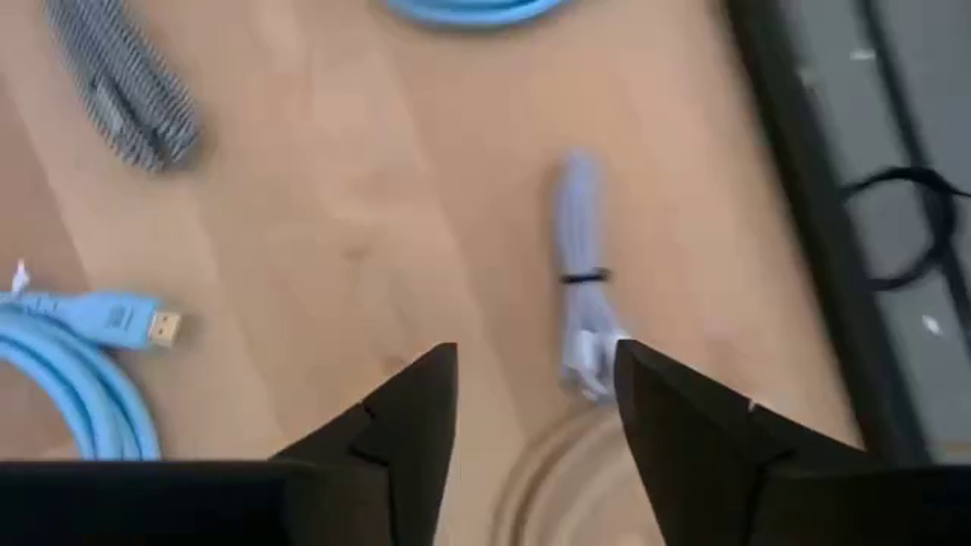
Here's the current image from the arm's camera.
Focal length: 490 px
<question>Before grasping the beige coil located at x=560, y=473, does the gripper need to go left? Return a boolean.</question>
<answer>False</answer>
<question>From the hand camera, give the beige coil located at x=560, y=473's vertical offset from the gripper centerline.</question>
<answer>I'd say 4.0 inches down.</answer>
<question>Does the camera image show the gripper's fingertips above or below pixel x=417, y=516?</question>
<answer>In the camera image, the gripper's fingertips are above pixel x=417, y=516.</answer>
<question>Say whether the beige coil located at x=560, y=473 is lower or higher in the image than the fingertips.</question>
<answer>In the image, the beige coil located at x=560, y=473 appears lower than the fingertips.</answer>
